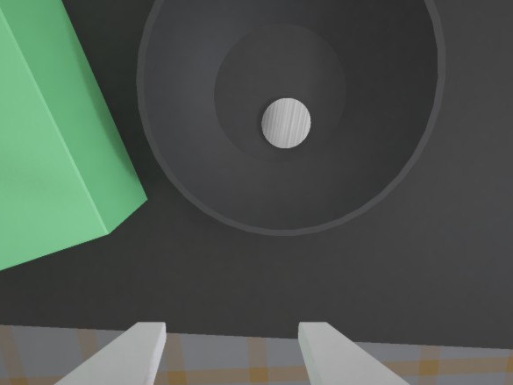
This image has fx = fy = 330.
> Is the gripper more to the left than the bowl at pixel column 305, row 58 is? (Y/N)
Y
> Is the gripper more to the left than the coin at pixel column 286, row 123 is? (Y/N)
Y
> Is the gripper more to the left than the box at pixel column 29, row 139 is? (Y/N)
N
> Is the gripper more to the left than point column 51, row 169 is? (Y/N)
N
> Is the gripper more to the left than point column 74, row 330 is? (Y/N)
N
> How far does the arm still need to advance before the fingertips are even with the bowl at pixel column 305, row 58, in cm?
around 10.7 centimetres
